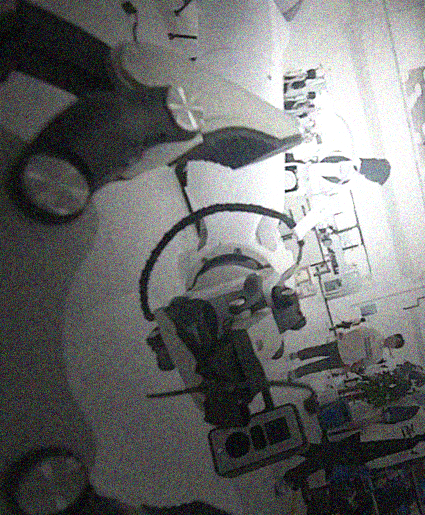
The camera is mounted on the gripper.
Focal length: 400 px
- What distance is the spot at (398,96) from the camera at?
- Around 22.0 ft.
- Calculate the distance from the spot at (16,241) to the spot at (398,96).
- Just about 25.7 ft.
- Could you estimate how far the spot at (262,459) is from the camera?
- 0.8 ft from the camera.
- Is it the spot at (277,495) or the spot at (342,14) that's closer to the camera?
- Pretty sure it's the spot at (277,495).
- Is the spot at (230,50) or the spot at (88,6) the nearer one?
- The closer one is the spot at (230,50).
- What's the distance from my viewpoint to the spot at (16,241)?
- Looks like 0.2 ft.
